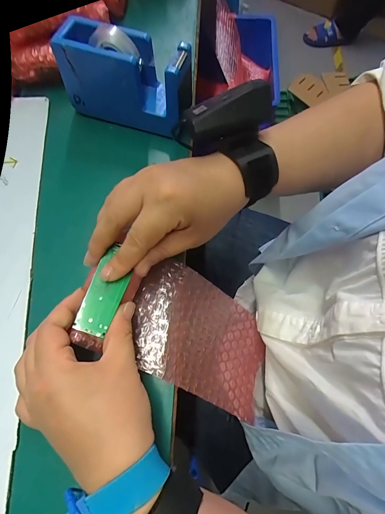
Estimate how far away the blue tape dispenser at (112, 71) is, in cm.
30.7
